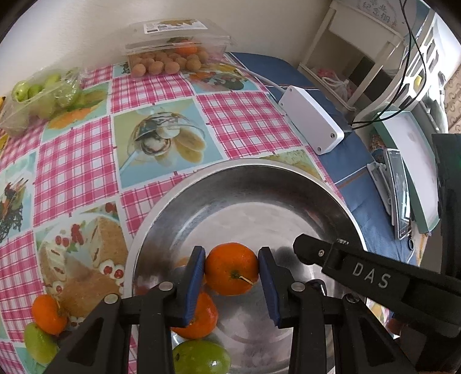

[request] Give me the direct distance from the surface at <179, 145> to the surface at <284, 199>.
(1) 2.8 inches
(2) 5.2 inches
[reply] (2)
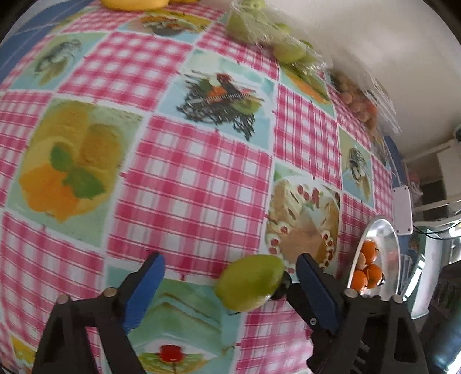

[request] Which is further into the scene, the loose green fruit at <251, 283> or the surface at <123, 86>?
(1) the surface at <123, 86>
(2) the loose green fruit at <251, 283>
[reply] (1)
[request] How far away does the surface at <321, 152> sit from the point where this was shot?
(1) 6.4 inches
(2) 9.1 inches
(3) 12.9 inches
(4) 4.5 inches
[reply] (2)
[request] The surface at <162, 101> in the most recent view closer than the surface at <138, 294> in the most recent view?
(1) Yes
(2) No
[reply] (2)
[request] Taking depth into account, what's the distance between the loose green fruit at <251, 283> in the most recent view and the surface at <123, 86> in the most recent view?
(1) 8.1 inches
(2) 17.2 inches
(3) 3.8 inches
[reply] (1)
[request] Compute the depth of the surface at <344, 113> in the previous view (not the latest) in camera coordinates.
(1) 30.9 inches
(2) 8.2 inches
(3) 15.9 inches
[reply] (3)
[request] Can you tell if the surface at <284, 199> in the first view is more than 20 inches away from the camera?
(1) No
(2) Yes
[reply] (1)
